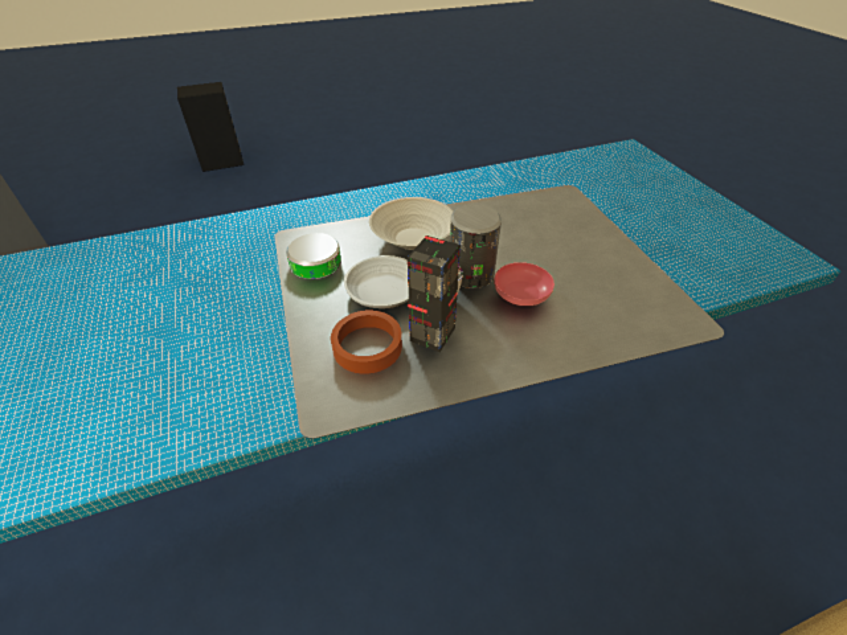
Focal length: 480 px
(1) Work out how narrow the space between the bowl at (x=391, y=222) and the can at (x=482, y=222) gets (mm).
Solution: Approximately 24 millimeters
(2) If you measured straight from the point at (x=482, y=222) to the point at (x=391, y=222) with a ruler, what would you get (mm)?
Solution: Approximately 218 millimeters
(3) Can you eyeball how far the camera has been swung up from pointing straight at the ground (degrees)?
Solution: Approximately 46°
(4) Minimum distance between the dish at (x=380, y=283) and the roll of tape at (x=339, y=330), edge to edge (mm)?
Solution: Approximately 12 millimeters
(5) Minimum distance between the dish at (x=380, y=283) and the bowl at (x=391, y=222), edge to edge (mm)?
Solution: Approximately 18 millimeters
